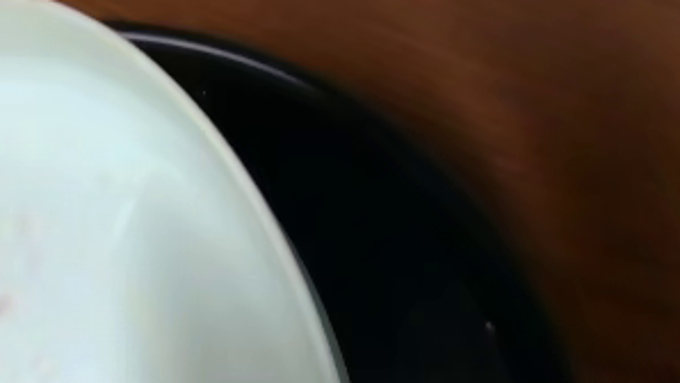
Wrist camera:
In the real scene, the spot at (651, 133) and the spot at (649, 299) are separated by 3 inches, point to point.
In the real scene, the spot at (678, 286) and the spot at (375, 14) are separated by 7 inches, point to point.
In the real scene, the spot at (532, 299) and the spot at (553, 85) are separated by 4 inches, point to point.
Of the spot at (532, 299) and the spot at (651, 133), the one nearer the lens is the spot at (532, 299).
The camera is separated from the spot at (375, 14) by 13 inches.
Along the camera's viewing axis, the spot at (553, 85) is 13 inches out.
